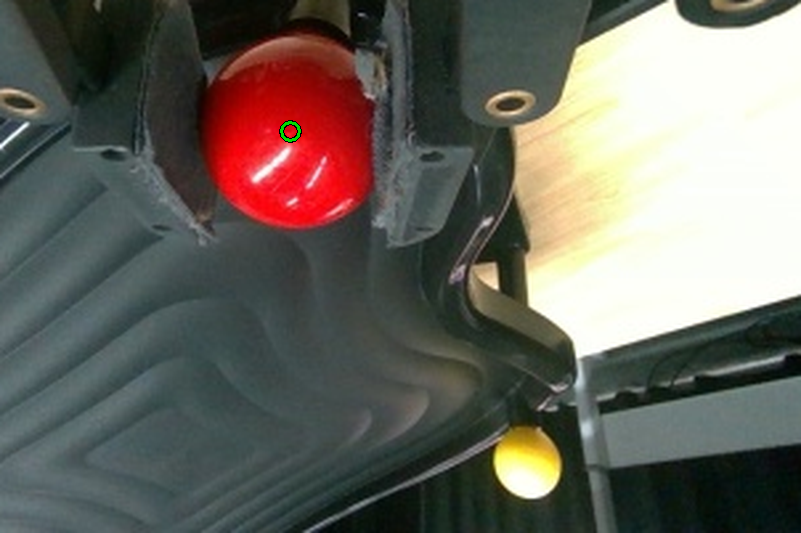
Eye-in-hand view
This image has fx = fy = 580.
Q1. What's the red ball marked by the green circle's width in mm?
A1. I'd put it at 27 mm.

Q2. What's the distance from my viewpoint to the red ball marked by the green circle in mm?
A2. 89 mm from the camera.

